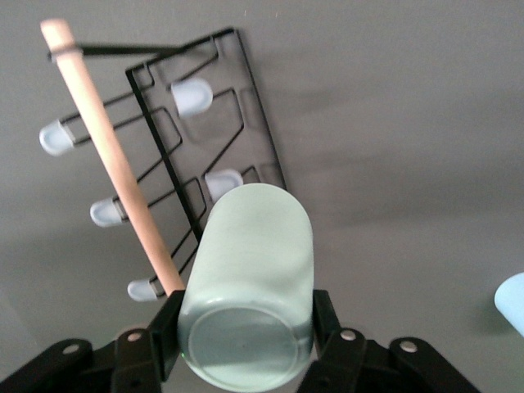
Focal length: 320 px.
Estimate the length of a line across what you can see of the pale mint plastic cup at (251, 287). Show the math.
Physical size: about 5.4 cm
Edge pixels: (186, 286), (312, 288)
Size in pixels = sqrt((312 - 186)^2 + (288 - 286)^2) = 126 px
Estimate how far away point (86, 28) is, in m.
0.334
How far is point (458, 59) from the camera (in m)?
0.302
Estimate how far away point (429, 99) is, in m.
0.319
